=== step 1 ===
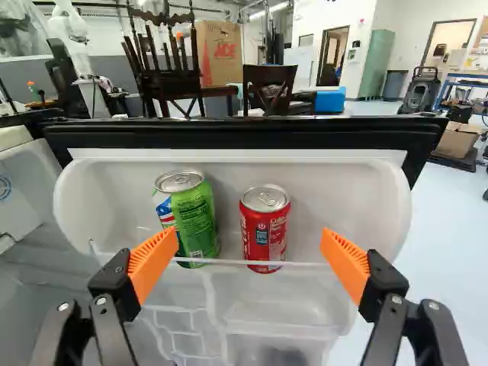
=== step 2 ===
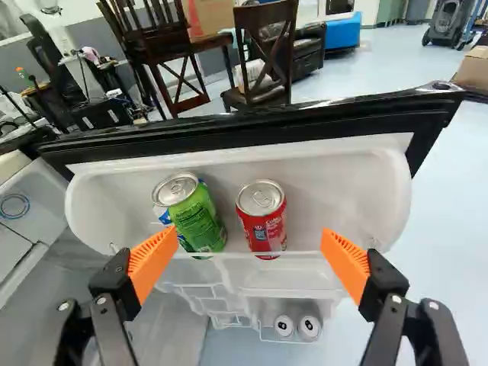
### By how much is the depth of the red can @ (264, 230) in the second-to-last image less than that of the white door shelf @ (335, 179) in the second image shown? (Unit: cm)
3.0 cm

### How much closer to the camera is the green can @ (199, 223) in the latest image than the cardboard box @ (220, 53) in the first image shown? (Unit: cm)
188.0 cm

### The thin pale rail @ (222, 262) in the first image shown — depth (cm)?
approx. 21.7 cm

